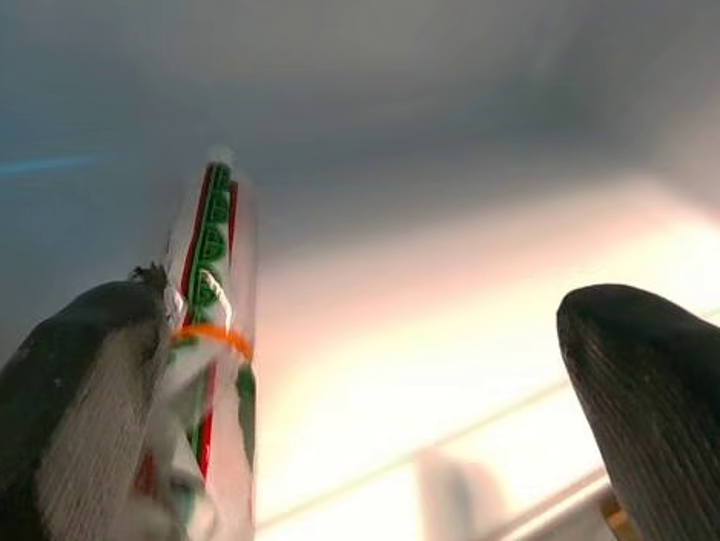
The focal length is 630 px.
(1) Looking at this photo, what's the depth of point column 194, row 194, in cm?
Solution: It's about 18.9cm away.
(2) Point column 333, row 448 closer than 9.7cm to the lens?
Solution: no
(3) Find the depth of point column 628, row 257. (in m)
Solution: The depth is 0.274m.
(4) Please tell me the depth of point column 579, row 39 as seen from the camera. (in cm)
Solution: It's roughly 34.7cm from the lens.
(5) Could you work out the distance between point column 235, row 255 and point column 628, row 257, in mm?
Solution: It comes to 178mm.
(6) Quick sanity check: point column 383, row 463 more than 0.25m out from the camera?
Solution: no
